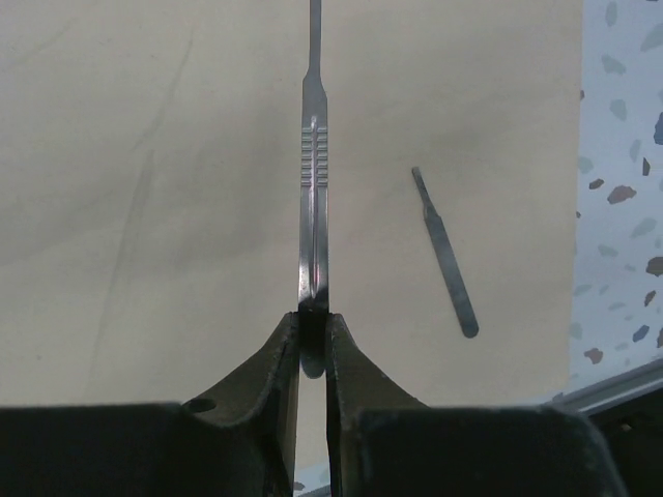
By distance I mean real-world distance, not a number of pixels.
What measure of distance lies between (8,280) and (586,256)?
1.121ft

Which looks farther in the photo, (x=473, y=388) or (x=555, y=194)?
(x=473, y=388)

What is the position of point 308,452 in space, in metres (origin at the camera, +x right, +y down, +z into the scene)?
(-0.021, 0.141, 0.281)

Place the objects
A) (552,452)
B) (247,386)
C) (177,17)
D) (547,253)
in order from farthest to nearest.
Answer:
(547,253) → (177,17) → (247,386) → (552,452)

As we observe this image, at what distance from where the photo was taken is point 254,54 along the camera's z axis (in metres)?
0.186

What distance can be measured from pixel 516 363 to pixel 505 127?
0.558 feet

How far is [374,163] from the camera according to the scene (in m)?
0.216

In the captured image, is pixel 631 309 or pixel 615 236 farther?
pixel 631 309

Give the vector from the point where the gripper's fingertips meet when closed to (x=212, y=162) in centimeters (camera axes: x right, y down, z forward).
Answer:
(-5.4, -6.9, 5.1)

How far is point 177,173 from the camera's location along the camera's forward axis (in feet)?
0.646

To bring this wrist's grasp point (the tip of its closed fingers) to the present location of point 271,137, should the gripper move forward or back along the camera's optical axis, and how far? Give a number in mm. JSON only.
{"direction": "forward", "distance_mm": 52}

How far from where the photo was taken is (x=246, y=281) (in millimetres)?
225

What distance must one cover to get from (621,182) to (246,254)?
24.0cm

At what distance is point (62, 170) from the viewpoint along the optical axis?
0.186 meters

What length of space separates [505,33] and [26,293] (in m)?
0.279

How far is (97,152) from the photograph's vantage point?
18.6 cm

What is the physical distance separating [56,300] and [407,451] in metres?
0.232

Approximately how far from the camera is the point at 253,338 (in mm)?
239

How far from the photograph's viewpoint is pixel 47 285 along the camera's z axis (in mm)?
203

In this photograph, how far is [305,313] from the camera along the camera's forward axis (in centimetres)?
14.0

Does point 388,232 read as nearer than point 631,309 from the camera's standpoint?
Yes

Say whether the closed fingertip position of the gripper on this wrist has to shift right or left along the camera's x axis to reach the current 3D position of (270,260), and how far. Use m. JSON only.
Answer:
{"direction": "left", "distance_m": 0.029}

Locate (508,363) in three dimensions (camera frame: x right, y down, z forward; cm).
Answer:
(12.3, 8.1, 29.1)

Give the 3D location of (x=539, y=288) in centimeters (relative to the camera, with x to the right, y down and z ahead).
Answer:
(13.6, 2.5, 27.2)

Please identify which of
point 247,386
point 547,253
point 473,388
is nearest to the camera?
point 247,386

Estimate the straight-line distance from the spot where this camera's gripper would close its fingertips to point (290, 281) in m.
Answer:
0.085

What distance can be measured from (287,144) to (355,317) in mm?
111
